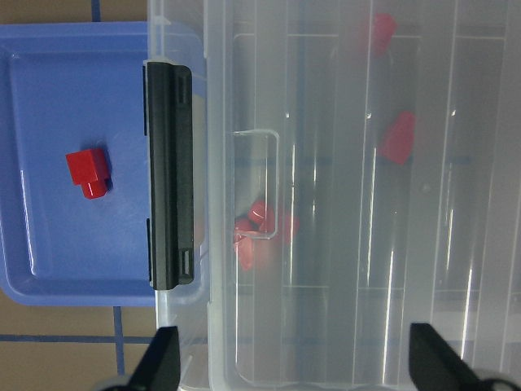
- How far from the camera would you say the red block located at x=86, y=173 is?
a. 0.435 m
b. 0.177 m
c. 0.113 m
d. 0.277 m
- a. 0.435 m
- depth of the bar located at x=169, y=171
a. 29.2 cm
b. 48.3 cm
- a. 29.2 cm
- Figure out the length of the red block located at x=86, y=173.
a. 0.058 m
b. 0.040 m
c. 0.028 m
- a. 0.058 m
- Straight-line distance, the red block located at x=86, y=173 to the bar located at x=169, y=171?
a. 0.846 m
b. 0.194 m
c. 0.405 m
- b. 0.194 m
